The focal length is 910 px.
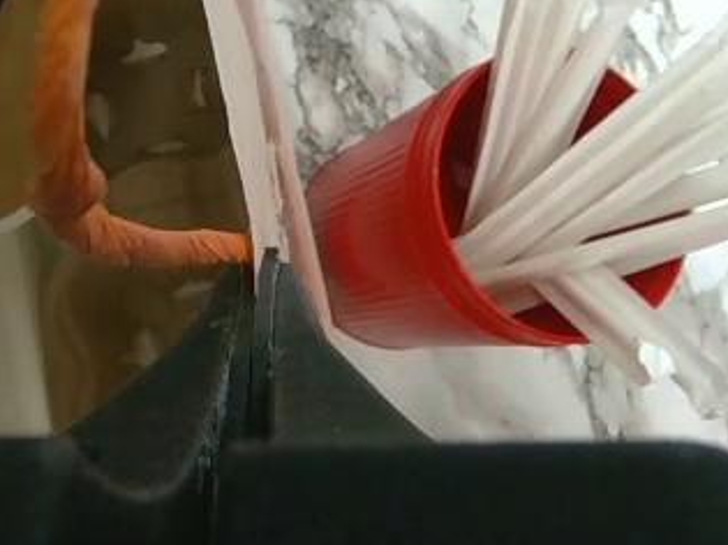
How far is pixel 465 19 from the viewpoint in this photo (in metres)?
0.49

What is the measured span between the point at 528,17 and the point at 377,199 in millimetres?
94

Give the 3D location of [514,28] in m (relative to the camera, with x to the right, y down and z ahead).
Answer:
(0.048, -0.079, 0.290)

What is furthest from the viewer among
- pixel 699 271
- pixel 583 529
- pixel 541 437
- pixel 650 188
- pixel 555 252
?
pixel 699 271

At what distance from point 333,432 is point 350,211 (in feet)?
0.97

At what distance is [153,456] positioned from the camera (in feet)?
0.25

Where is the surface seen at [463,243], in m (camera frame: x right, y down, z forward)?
(0.040, -0.012, 0.377)

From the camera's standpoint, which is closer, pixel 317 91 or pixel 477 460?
pixel 477 460

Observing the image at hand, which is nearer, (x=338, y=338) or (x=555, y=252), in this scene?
(x=555, y=252)

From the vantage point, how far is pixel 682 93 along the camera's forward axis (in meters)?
0.30

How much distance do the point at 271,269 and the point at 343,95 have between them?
332mm

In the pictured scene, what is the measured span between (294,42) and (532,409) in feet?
0.73

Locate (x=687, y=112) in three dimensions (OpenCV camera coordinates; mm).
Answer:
(107, -53, 303)

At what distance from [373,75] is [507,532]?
448mm

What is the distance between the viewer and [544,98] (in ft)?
1.06

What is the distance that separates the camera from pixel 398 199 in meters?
0.33

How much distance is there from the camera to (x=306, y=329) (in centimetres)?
11.4

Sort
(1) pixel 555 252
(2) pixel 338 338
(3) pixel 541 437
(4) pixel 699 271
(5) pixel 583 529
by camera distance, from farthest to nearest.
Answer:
(4) pixel 699 271 → (3) pixel 541 437 → (2) pixel 338 338 → (1) pixel 555 252 → (5) pixel 583 529

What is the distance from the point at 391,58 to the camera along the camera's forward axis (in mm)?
472

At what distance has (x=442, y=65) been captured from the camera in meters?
0.48

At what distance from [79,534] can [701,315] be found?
1.721 feet

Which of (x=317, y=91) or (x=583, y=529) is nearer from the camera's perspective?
(x=583, y=529)

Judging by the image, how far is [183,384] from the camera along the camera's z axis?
0.10 m
